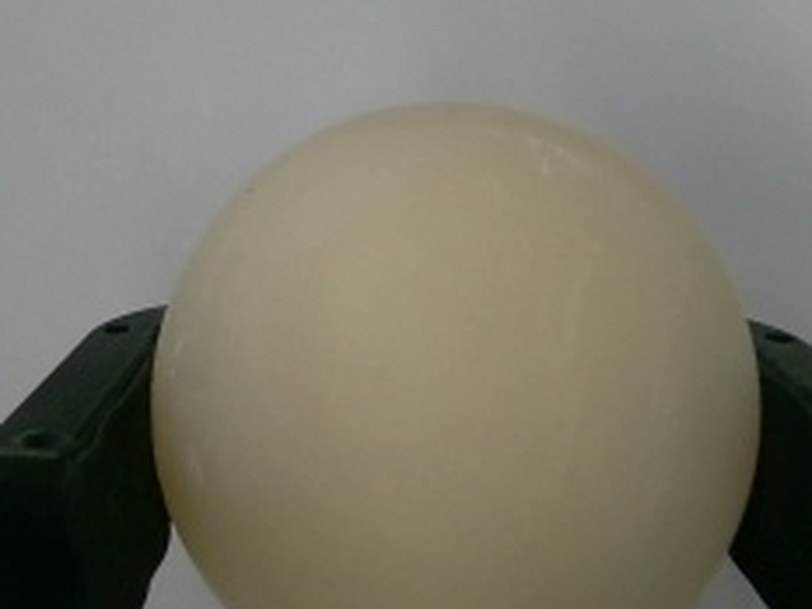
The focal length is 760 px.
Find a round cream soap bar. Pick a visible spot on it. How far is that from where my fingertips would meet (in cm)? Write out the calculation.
Where the fingertips would meet: at (419, 341), depth ≈ 11.2 cm
Round cream soap bar: at (456, 372), depth ≈ 6.7 cm
Ahead = object depth − fingertip depth = 6.7 − 11.2 = -4.5 cm
Right of the fingertips ≈ 0.0 cm
Down from the fingertips ≈ 0.0 cm
Distance = √(ahead² + right² + down²) = √((-4.5)² + 0.0² + 0.0²) = 4.5 cm
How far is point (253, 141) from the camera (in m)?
0.131
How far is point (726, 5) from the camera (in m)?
0.131
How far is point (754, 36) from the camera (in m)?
0.130
